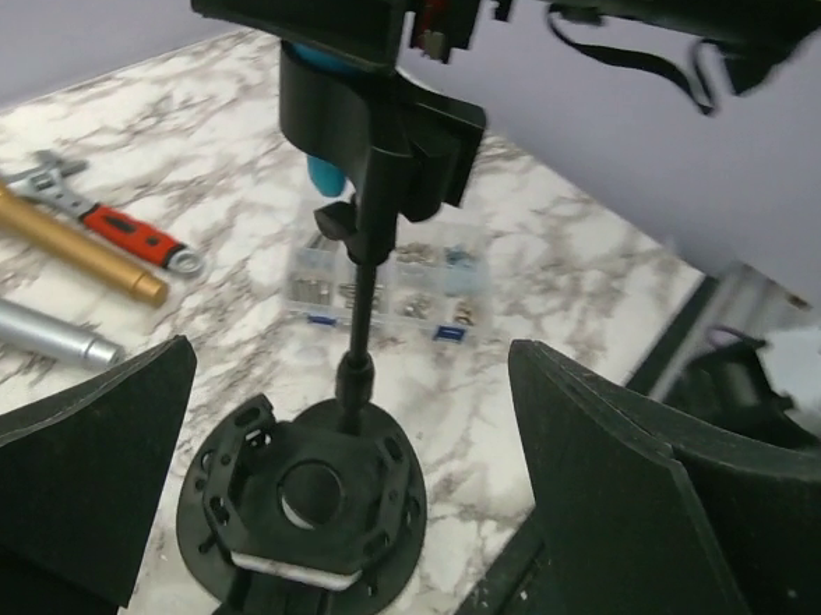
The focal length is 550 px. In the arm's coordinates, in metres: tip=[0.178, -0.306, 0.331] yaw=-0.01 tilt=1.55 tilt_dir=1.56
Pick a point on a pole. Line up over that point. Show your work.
Pole: at (362, 294)
Going straight down, the gripper lands at: (313, 512)
Offset right in the picture: about 0.013 m
Offset up in the picture: about 0.091 m
Picture right, in the arm's axes = (cos(yaw), sin(yaw)) = (cos(-0.01), sin(-0.01)) = (1.000, -0.010)
Picture up, in the arm's axes = (-sin(yaw), cos(yaw)) = (0.010, 1.000)
Move = offset right * picture right + offset up * picture up = 0.013 * (1.000, -0.010) + 0.091 * (0.010, 1.000) = (0.014, 0.091) m
Target = tip + move = (0.178, -0.306) + (0.014, 0.091) = (0.192, -0.215) m
Distance to move = sqrt(0.014^2 + 0.091^2) = 0.092 m
Lined up already (within 0.02 m)? 0.092 >= 0.02, so no
